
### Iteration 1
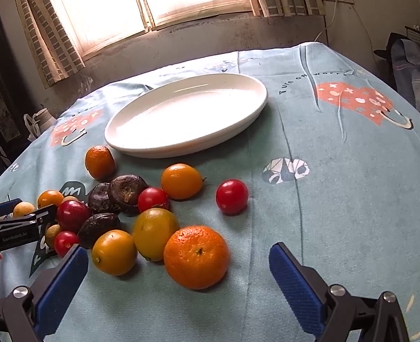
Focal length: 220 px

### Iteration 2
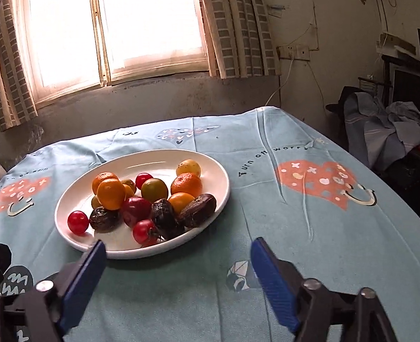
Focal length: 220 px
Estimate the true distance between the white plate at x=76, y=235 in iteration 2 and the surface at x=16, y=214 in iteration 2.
19 centimeters
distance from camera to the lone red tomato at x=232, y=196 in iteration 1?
18 centimeters
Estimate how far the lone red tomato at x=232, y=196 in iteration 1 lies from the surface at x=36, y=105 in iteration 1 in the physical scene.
184 centimeters
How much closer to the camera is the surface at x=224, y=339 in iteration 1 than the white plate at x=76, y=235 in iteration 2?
13 centimeters
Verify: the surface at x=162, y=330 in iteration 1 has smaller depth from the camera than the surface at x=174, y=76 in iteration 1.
yep
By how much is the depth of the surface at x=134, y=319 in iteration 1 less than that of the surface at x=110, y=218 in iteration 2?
12 centimeters
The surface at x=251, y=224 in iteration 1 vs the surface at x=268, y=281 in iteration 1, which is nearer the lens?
the surface at x=268, y=281 in iteration 1
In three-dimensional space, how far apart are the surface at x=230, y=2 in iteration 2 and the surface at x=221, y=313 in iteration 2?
104 centimeters
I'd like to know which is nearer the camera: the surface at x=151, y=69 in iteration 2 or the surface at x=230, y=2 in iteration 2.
the surface at x=230, y=2 in iteration 2
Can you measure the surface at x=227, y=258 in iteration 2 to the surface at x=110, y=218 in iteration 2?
15 centimeters
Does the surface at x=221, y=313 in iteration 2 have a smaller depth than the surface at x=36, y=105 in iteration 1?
yep
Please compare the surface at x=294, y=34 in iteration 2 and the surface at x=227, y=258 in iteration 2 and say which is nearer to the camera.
the surface at x=227, y=258 in iteration 2
